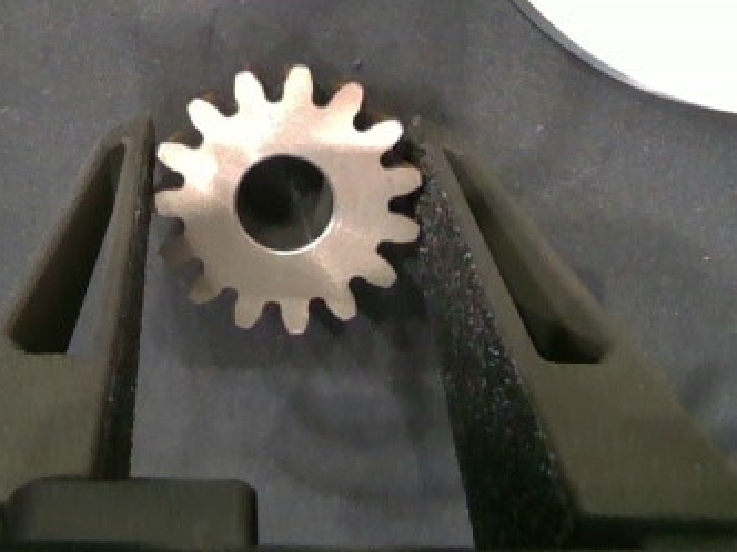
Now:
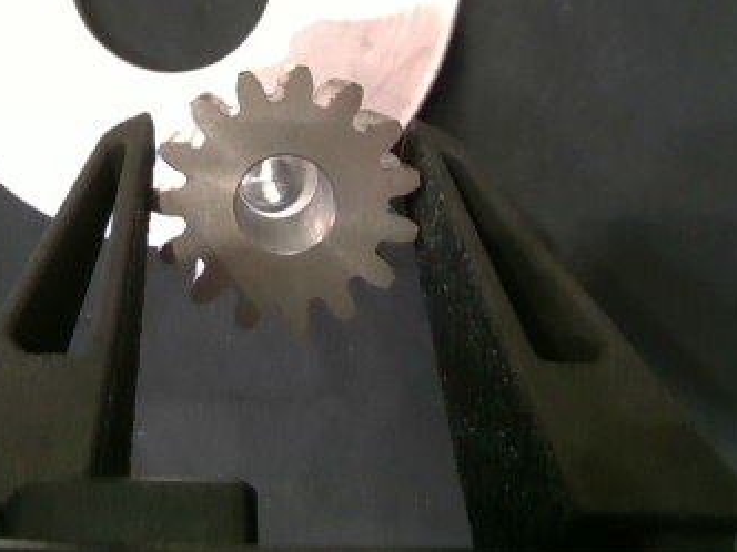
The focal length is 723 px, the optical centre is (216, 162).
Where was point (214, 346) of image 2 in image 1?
[657, 251]
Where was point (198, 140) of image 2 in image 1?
moved
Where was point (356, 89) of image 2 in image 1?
moved
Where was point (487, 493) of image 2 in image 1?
on the gripper
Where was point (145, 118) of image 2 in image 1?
on the gripper
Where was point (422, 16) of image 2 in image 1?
out of view
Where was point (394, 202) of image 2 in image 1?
on the gripper
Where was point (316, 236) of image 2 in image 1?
moved
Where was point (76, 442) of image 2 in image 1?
on the gripper
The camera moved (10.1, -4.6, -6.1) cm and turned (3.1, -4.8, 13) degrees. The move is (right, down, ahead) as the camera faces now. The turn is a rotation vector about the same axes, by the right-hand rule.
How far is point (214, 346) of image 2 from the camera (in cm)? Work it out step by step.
Match in image 1: (657, 251)
Lens distortion: small
Corrected for the turn = (657, 251) rotated by (-3.1, 4.8, -13) degrees = (761, 182)
Shift in x = 761 - 214 = 547 px
Pixels from centre = 761 - 216 = 545 px
Depth = (focal length * move right - pixels from centre * move ahead) / shift = (723 * 10.1 - 545 * (-6.1)) / 547 = (7302.3 - (-3324.5)) / 547 = 10626.8 / 547 = 19.4 cm
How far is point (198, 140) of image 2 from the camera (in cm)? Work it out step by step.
Match in image 1: it moved, so can't triangulate
Depth: about 10.9 cm
